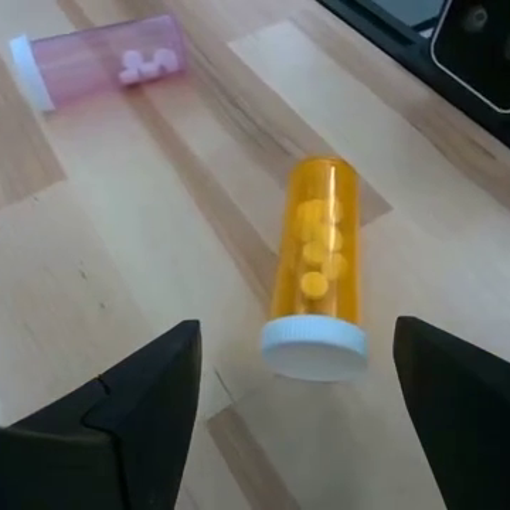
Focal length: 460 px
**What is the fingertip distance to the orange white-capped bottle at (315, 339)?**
0.004 metres

